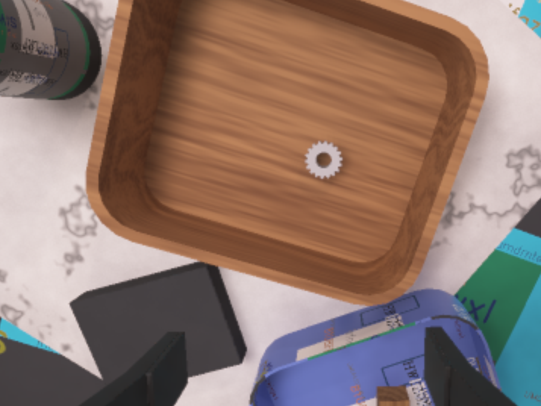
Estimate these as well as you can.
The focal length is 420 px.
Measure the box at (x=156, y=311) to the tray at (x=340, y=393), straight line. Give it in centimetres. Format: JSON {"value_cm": 16.1}
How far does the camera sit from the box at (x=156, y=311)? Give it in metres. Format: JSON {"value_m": 0.328}
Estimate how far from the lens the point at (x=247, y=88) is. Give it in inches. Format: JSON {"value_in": 12.0}
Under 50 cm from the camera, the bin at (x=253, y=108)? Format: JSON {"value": true}
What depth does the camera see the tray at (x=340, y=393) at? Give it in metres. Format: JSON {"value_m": 0.343}
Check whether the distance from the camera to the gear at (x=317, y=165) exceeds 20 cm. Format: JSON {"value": true}
